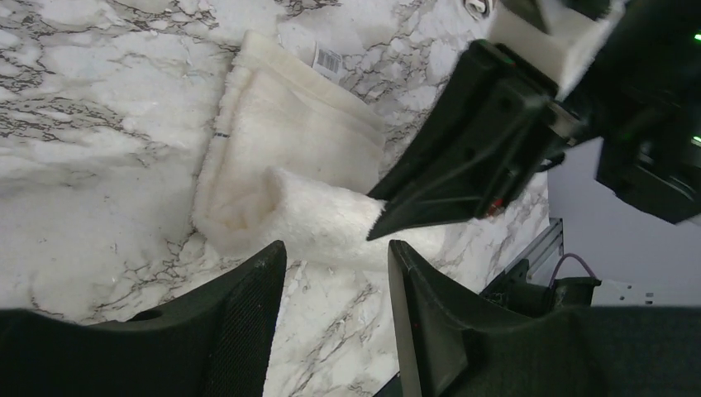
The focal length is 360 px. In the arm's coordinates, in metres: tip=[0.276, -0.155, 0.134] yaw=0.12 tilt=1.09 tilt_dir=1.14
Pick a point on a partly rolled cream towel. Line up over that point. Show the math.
Partly rolled cream towel: pixel (289, 141)
Spot straight below the gripper: (234, 233)
Error right in the image ≈ 0.057 m
Error up in the image ≈ 0.062 m
Image right, in the arm's axes = (cos(yaw), sin(yaw)) = (cos(0.12), sin(0.12)) = (0.993, 0.120)
Image up, in the arm's axes = (-sin(yaw), cos(yaw)) = (-0.120, 0.993)
Move = error right · image right + error up · image up = 0.057 · (0.993, 0.120) + 0.062 · (-0.120, 0.993) = (0.049, 0.068) m
New position = tip + move = (0.276, -0.155) + (0.049, 0.068) = (0.325, -0.087) m
Length of the move = √(0.049² + 0.068²) = 0.084 m
Already lined up (within 0.02 m)? 0.084 ≥ 0.02, so no
